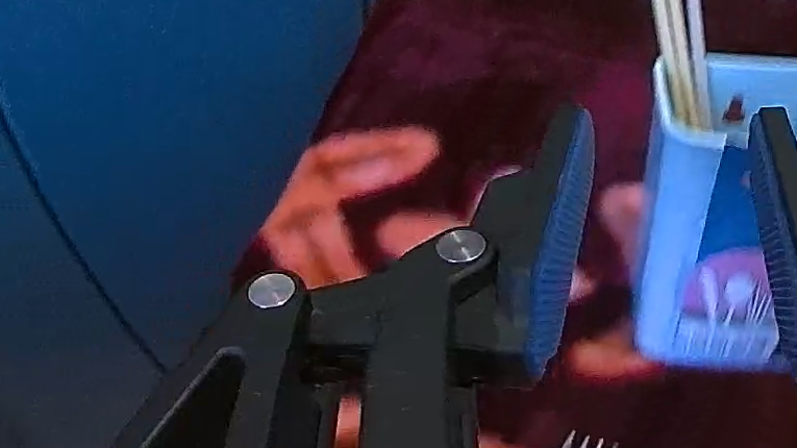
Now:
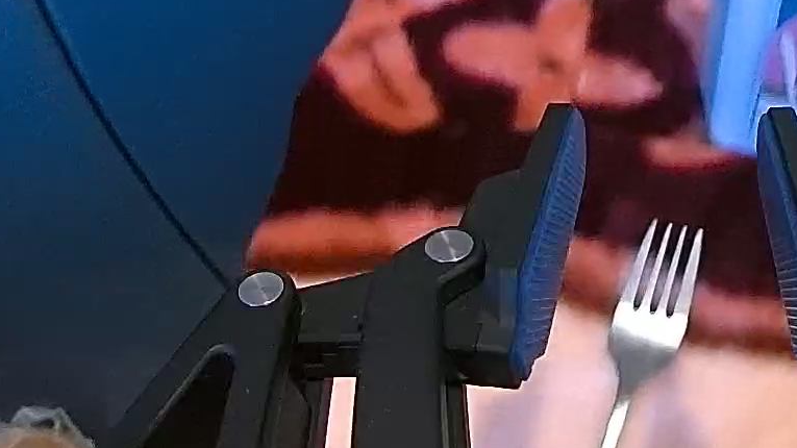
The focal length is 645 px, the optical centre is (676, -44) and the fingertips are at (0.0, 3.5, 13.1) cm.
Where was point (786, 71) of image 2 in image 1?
[706, 299]
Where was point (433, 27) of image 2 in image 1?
[369, 212]
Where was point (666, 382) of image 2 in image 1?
out of view
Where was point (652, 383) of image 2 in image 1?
out of view
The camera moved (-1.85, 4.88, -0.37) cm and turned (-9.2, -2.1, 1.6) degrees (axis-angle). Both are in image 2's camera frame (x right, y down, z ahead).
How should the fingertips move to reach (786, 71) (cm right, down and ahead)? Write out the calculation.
Match in image 1: (706, 299)
Lens distortion: too large to triangulate
Depth by eye ≈ 23.8 cm
Right of the camera = (x − centre x) × depth ÷ focal length = (786 − 676) × 23.8 ÷ 645 = 4.1 cm
Down from the camera = (y − centre y) × depth ÷ focal length = (71 − (-44)) × 23.8 ÷ 645 = 4.2 cm
From the fingertips = (right, down, depth) − fingertips = (4.1, 4.2, 23.8) − (0.0, 3.5, 13.1) = (4.1, 0.7, 10.7) cm
Between the fingers? no
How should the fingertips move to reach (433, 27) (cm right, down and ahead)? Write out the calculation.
Match in image 1: (369, 212)
Lens distortion: too large to triangulate
Depth by eye ≈ 29.8 cm
Right of the camera ≈ -11.8 cm
Down from the camera ≈ 3.5 cm
From the fingertips = (right, down, depth) − fingertips = (-11.8, 3.5, 29.8) − (0.0, 3.5, 13.1) = (-11.8, 0.0, 16.7) cm
Between the fingers? no
